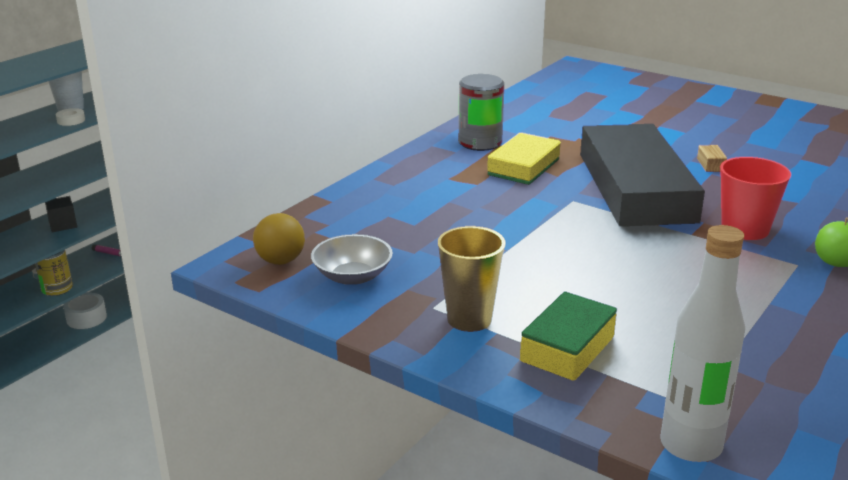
**Need depth of the can located at <481, 112> from the camera.**
About 1.54 meters from the camera.

**Is the surface at <473, 324> nearer than 2.7 meters to the camera or not? (Y/N)**
Y

**Given the bowl located at <351, 258> and the sponge located at <568, 335>, return the one farther from the camera.**
The bowl is deeper.

